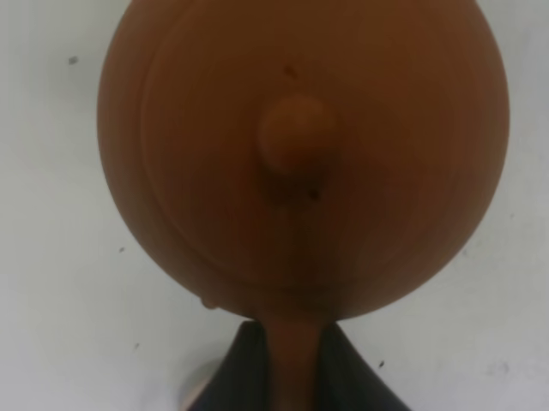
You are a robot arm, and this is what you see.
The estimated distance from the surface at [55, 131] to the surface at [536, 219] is 0.258 meters.
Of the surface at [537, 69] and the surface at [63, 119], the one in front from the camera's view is the surface at [537, 69].
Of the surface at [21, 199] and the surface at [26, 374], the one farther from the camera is the surface at [26, 374].
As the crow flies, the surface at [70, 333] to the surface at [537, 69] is 0.303 meters.
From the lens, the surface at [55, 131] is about 0.296 meters away.
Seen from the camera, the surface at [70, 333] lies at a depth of 0.339 meters.
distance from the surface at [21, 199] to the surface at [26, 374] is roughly 0.136 meters
